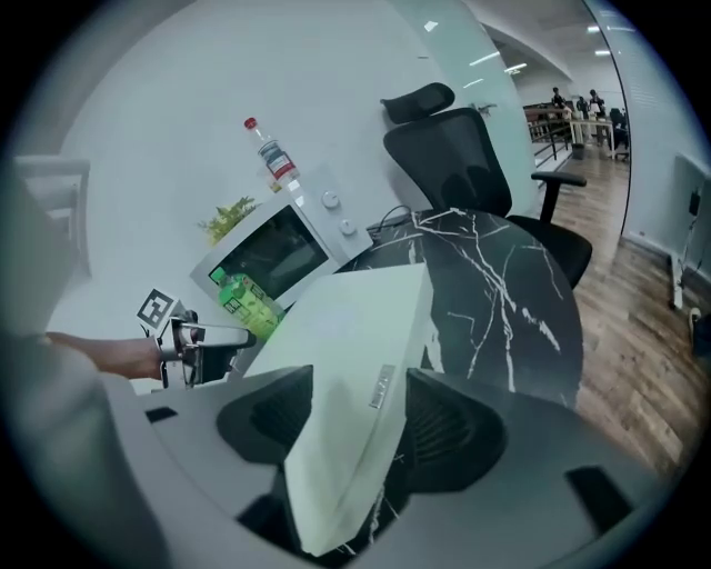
### Compare the depth of the point at <454, 325> and the point at <466, 165>. Which is farther?
point at <466, 165>

### What's the distance from my viewpoint to the point at <309, 172>? (Unit: m) Number only.
0.332

### Camera-to-point at <262, 286> range? (Unit: m) Number only.
0.406

